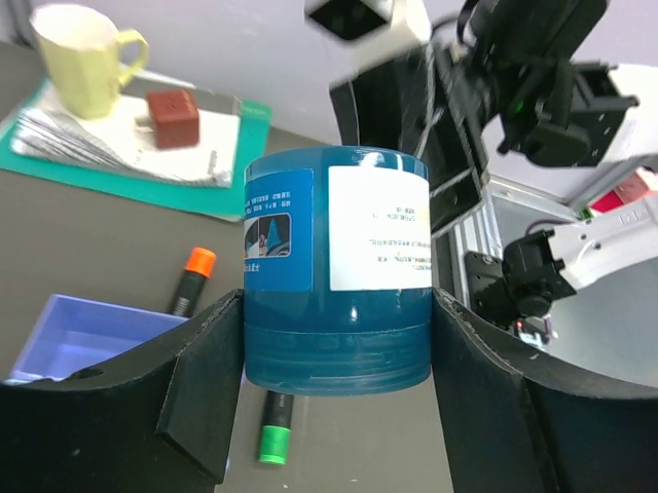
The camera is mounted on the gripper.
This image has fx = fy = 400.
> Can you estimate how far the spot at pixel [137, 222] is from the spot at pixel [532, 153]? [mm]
434 millimetres
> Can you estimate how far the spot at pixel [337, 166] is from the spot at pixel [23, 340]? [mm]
417 millimetres
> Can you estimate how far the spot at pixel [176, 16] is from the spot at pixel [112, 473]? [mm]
672 millimetres
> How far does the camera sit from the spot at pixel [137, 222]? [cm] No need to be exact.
49 centimetres
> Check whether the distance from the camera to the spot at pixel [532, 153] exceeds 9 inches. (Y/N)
Y
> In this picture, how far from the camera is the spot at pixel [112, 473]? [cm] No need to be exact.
6 centimetres
